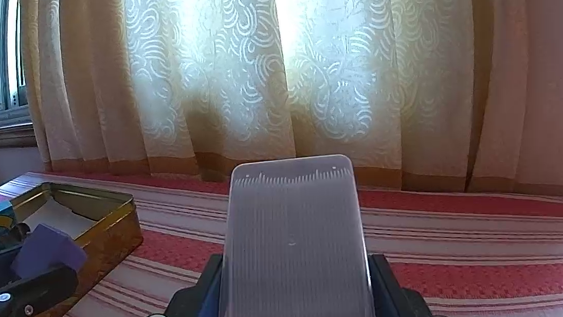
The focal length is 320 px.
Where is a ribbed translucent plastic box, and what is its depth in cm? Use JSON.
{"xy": [296, 293], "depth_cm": 9.9}
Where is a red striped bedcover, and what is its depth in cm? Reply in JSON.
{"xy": [507, 265], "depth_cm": 26.5}
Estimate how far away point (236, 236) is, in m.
0.114
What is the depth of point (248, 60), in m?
0.393
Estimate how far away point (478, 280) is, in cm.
25.1
